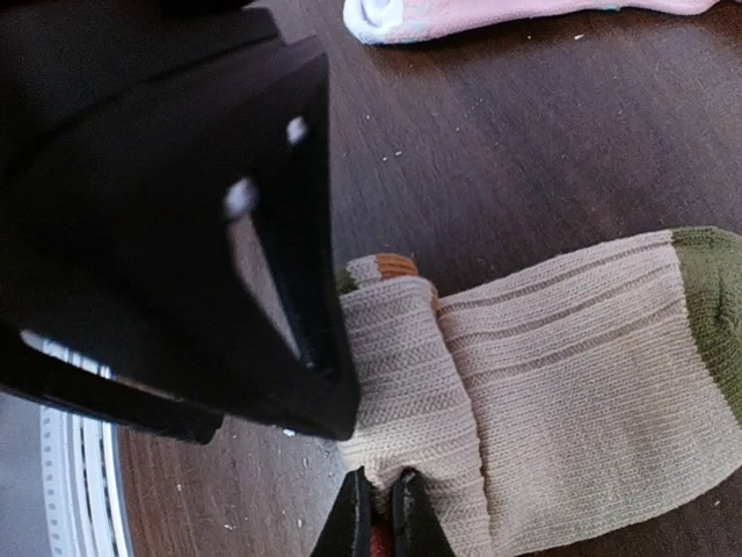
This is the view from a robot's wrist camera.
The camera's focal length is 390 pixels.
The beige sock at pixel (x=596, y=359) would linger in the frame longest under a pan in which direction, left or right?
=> right
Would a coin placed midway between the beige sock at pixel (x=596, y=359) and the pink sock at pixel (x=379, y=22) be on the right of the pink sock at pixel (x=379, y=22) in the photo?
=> yes
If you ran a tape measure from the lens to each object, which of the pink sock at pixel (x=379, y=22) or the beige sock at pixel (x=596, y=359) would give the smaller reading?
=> the beige sock
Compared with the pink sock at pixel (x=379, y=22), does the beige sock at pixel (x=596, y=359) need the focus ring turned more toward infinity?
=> no
